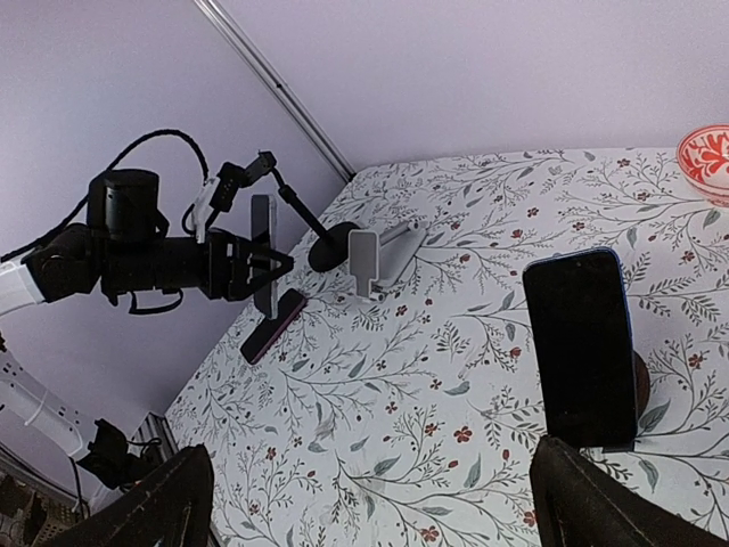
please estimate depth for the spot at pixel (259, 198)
18.1 inches
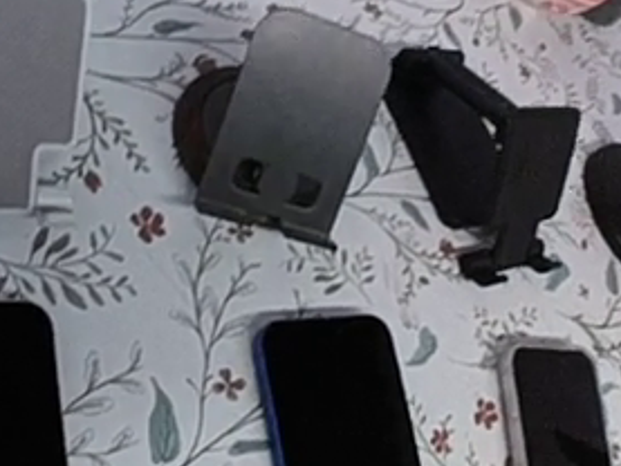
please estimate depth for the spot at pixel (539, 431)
15.2 inches
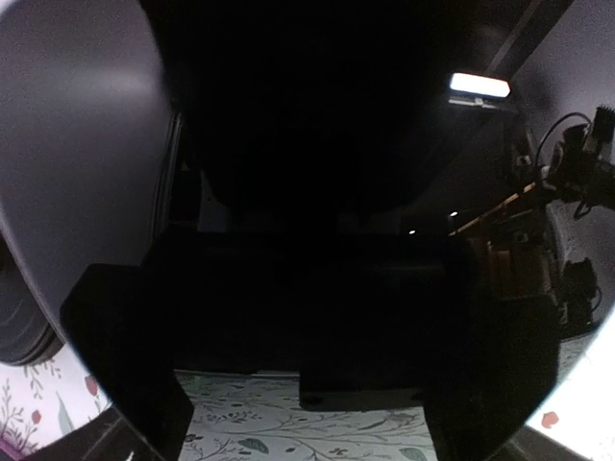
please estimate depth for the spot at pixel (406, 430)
4.2 inches
